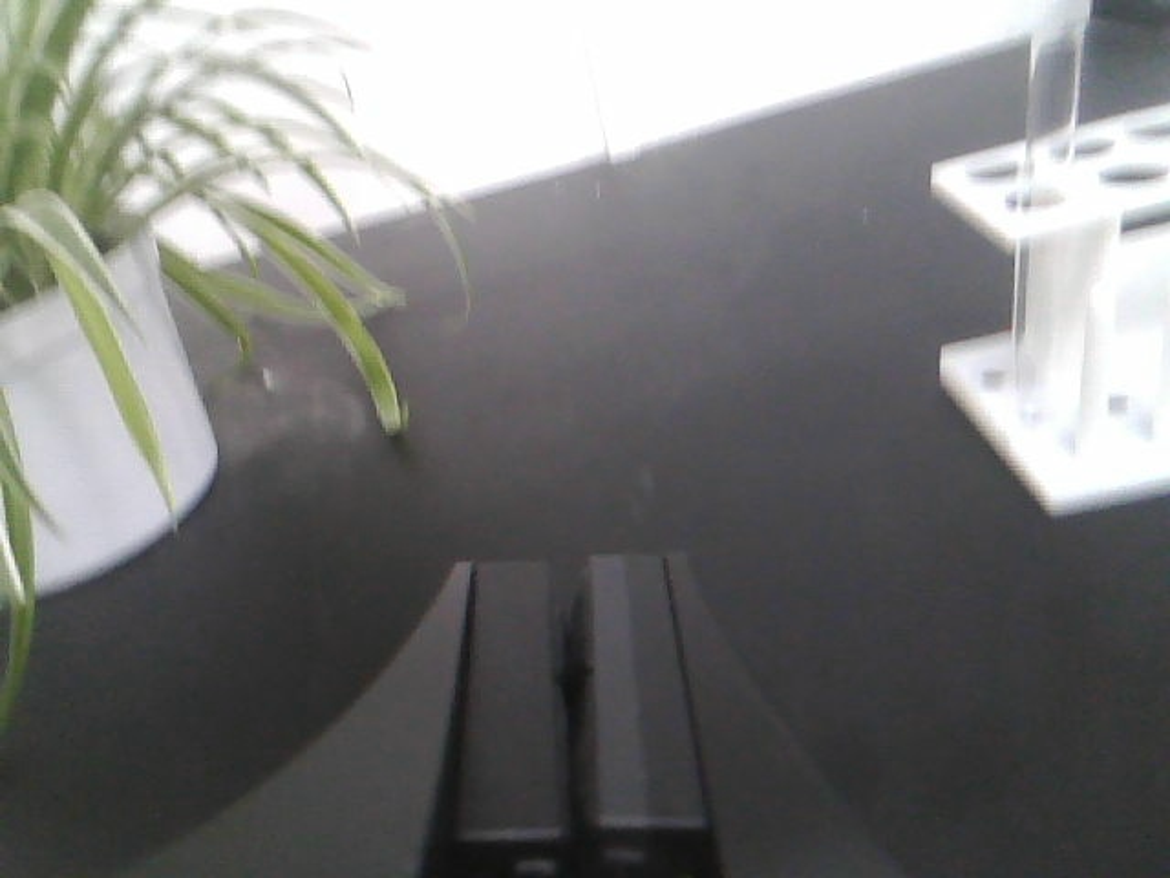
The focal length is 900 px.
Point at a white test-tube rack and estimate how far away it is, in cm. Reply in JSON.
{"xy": [1066, 394], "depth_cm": 35.7}
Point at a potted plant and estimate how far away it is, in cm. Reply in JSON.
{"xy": [123, 128], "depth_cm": 42.7}
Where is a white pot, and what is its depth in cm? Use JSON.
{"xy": [92, 480], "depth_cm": 41.1}
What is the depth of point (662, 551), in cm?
35.6
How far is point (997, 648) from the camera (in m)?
0.282
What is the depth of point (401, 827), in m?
0.068
